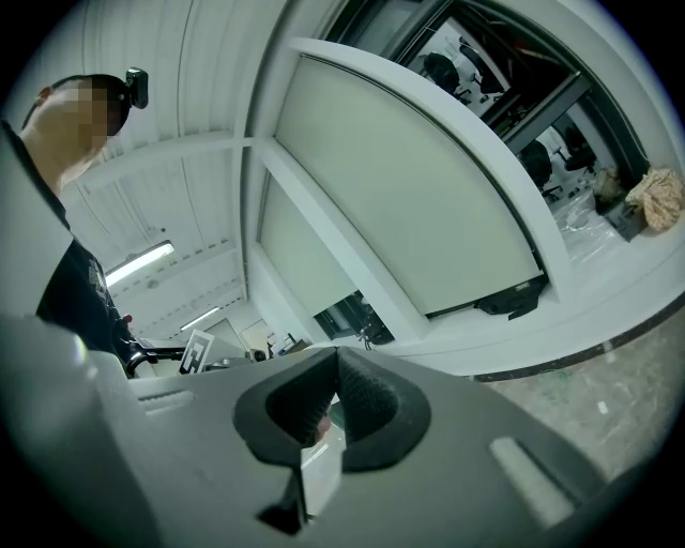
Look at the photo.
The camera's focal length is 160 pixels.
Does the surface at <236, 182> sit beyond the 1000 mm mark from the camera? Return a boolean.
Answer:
true
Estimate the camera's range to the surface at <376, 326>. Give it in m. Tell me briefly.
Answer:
The surface at <376, 326> lies at roughly 1.151 m from the camera.
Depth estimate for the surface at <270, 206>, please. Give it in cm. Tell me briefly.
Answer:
Along the camera's viewing axis, the surface at <270, 206> is 179.3 cm out.
